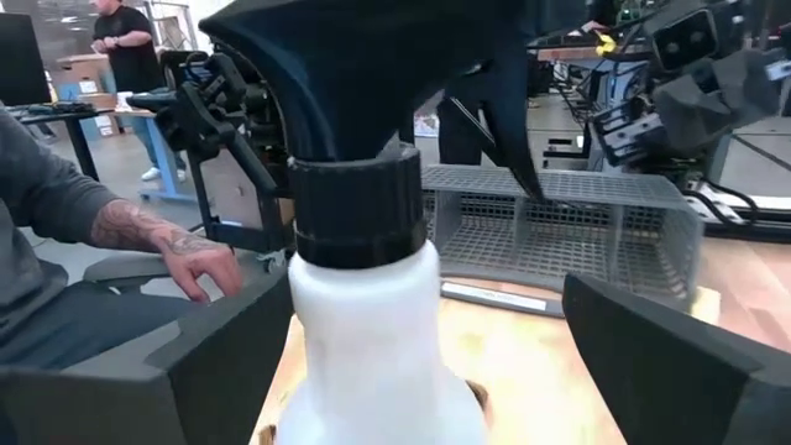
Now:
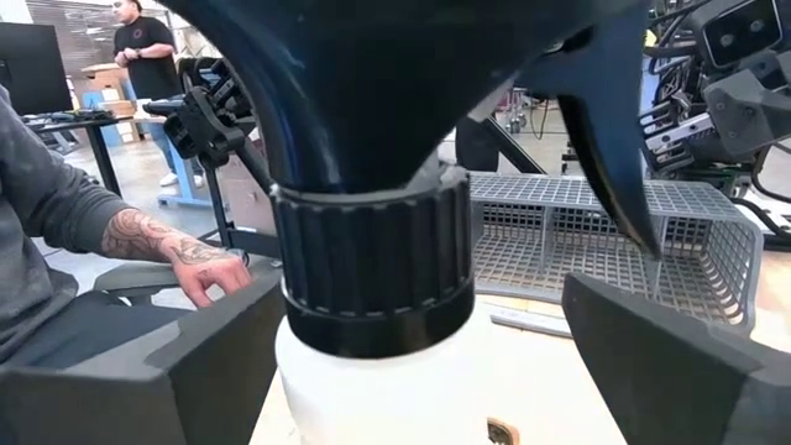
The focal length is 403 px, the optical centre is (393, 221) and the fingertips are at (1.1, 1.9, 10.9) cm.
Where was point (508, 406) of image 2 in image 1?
[481, 372]
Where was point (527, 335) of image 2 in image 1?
[499, 312]
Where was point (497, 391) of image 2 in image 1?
[472, 360]
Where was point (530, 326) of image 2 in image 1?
[503, 305]
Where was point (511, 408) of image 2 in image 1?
[484, 374]
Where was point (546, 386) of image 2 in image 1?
[516, 356]
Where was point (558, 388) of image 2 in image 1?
[525, 358]
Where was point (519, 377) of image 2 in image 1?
[492, 348]
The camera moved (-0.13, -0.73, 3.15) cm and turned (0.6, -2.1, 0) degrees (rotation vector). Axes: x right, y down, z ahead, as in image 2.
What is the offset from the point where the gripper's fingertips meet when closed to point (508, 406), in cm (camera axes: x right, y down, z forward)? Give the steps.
Match in image 1: (481, 372)
Lens distortion: small
Corrected for the turn = (481, 372) rotated by (-0.6, 2.1, 0) degrees = (497, 378)
Shift in y = 378 - 406 = -28 px
Pixels from centre = 378 - 221 = 157 px
Depth = (focal length × move down - pixels from centre × move ahead) / shift = (403 × (-0.73) - 157 × 3.15) / (-28) = (-294.19 - 494.55) / (-28) = -788.74 / (-28) = 28.2 cm
Right of the camera = (x - centre x) × depth / focal length = (508 - 393) × 28.2 / 403 = 8.0 cm
Down from the camera = (y - centre y) × depth / focal length = (406 - 221) × 28.2 / 403 = 12.9 cm
From the fingertips = (right, down, depth) - fingertips = (8.0, 12.9, 28.2) - (1.1, 1.9, 10.9) = (6.9, 11.0, 17.3) cm
Would the fingertips close on that exact spot? no
